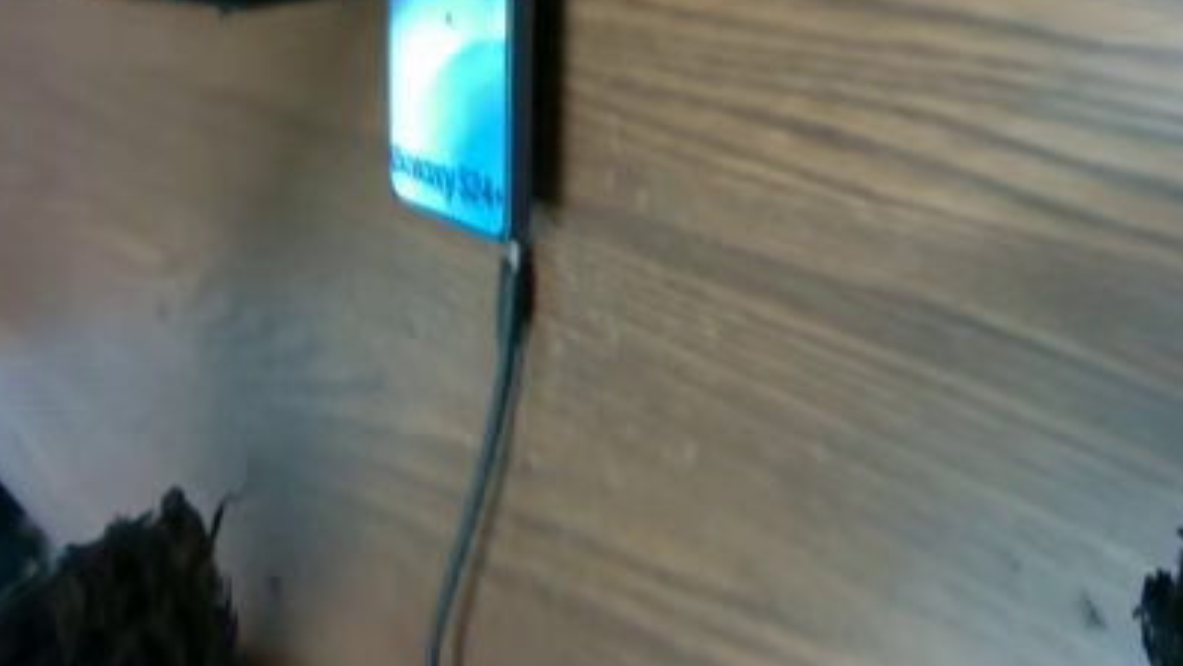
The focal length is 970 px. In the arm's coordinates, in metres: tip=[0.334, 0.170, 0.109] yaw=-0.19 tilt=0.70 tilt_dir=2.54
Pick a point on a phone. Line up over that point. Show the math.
Phone: pixel (480, 43)
Where the gripper would land: (1085, 304)
Offset right in the image ≈ -0.161 m
Offset up in the image ≈ 0.049 m
Image right, in the arm's axes = (cos(yaw), sin(yaw)) = (cos(-0.19), sin(-0.19)) = (0.982, -0.189)
Image up, in the arm's axes = (-sin(yaw), cos(yaw)) = (0.189, 0.982)
Move = offset right × image right + offset up × image up = -0.161 × (0.982, -0.189) + 0.049 × (0.189, 0.982) = (-0.149, 0.079) m
Goal = tip + move = (0.334, 0.170) + (-0.149, 0.079) = (0.185, 0.249) m
Distance to move = √((-0.149)² + 0.079²) = 0.169 m
Lined up before moving (within 0.02 m)? 0.169 ≥ 0.02, so no
